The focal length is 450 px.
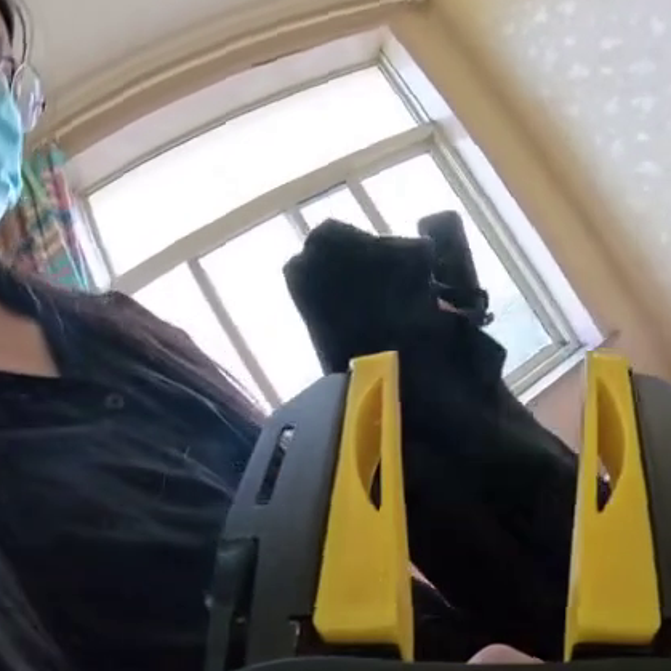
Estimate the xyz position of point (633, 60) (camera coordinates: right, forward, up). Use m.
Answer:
(0.868, 1.064, 0.921)

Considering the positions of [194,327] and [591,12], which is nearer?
[591,12]

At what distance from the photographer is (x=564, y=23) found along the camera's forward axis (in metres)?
1.233

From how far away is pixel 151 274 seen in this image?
5.802 feet

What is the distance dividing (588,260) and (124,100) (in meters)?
2.011

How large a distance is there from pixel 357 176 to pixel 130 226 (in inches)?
38.54

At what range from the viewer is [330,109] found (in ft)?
6.423

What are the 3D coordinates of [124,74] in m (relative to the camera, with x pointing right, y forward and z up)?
(-0.952, 1.683, 1.064)

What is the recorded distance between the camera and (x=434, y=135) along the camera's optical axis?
189.6 centimetres

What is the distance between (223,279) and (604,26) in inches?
64.86

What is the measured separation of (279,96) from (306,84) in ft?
0.461

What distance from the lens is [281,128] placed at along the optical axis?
76.18 inches

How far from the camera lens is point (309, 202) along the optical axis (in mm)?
1854

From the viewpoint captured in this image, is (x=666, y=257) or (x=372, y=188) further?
(x=372, y=188)

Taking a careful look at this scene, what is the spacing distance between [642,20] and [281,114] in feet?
4.943

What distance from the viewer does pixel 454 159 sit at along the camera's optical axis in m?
1.869

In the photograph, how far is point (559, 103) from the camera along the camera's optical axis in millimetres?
1462

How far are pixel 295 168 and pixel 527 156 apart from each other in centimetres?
98.3

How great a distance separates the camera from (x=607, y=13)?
1052 millimetres

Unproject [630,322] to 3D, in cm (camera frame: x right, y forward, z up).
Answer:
(116.9, 153.2, 6.9)

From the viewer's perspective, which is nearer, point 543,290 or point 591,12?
point 591,12
